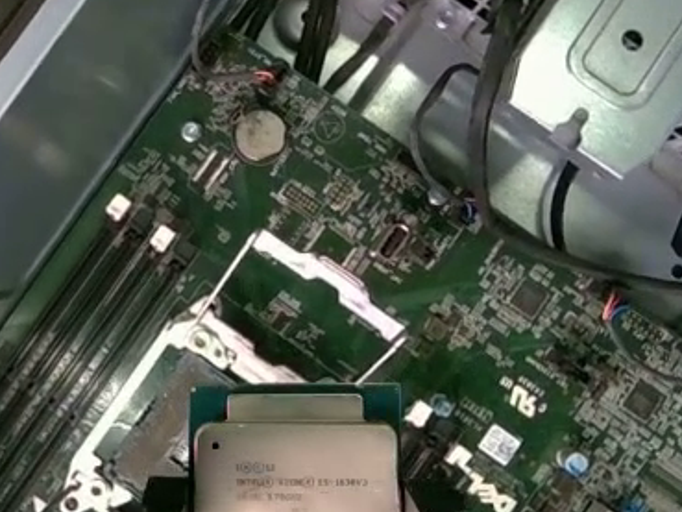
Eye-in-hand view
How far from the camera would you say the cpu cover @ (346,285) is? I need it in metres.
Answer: around 0.291 m
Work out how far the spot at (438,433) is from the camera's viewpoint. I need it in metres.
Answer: around 0.279 m
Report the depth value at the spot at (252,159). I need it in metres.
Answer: around 0.283 m
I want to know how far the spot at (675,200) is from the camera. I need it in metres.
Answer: around 0.320 m
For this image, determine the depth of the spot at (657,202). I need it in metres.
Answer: around 0.319 m
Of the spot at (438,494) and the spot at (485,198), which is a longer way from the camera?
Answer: the spot at (485,198)
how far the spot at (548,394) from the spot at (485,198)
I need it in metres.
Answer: around 0.088 m
